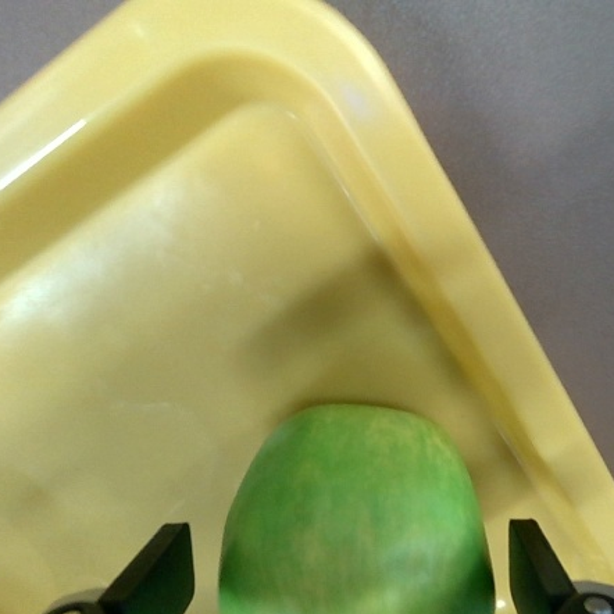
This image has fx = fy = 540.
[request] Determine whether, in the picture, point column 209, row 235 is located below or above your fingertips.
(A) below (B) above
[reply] (B) above
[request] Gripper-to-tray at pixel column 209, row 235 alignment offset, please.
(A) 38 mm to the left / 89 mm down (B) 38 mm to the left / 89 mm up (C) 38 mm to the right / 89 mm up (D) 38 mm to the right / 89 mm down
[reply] (B) 38 mm to the left / 89 mm up
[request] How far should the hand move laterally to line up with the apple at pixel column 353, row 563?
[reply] 3 mm to the right
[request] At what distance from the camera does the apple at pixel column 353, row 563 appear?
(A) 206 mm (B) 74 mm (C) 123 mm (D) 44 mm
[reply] (C) 123 mm
